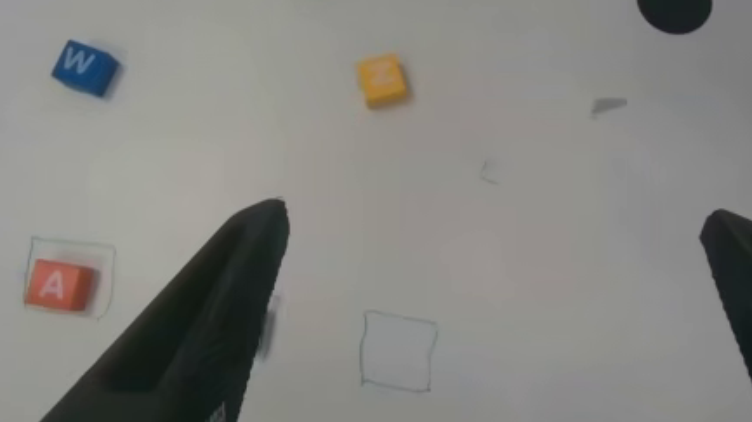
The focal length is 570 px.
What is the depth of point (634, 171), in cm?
40.8
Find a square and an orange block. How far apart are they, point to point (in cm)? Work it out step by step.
Square: at (398, 337), depth ≈ 38.2 cm
Orange block: at (59, 290), depth ≈ 36.2 cm
Offset across the image ≈ 22.0 cm
Depth offset = 38.2 - 36.2 = 2.0 cm
Distance = √(offset across the image² + depth offset²) = √(22.0² + 2.0²) = 22.1 cm
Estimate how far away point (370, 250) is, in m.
0.391
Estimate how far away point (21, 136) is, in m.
0.392
